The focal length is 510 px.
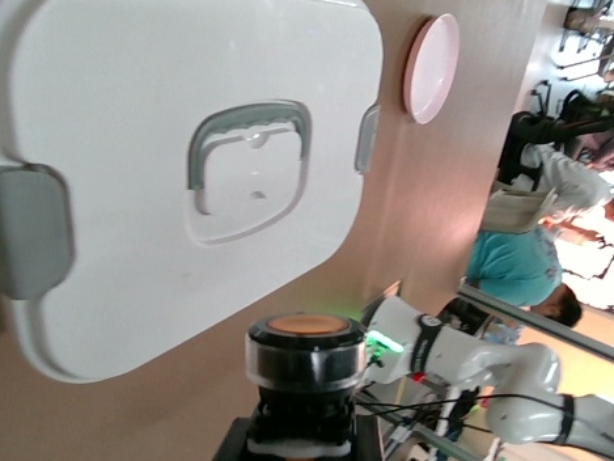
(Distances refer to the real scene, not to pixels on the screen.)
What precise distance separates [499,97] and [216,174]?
3.663 feet

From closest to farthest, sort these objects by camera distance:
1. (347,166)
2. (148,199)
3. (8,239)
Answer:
1. (8,239)
2. (148,199)
3. (347,166)

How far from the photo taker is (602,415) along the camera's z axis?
89.6cm

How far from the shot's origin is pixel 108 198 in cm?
26.6

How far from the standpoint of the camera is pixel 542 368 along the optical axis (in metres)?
0.923

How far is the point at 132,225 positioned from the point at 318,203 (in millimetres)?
186

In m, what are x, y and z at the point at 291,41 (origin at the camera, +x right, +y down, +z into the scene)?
(-0.010, -0.122, 0.334)

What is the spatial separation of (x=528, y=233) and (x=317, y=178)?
1.683 metres

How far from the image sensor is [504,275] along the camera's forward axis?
6.047 ft

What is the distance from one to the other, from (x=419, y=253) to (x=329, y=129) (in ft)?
2.655

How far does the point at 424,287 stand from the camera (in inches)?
50.74

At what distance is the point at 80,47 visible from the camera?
23.0 cm

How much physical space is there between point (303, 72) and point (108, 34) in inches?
5.84

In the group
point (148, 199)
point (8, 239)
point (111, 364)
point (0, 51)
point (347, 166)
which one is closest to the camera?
point (0, 51)

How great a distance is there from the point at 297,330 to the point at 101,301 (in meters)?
0.180

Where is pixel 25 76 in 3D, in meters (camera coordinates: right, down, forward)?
(-0.115, -0.063, 0.217)

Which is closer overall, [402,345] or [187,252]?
[187,252]

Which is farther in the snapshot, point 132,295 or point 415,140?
point 415,140

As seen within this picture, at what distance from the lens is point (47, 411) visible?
47.4cm

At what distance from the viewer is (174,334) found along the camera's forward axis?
1.133 feet

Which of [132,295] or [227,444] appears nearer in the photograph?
[227,444]

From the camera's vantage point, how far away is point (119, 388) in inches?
21.23

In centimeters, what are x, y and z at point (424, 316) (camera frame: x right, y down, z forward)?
(24.3, 17.7, 102.6)
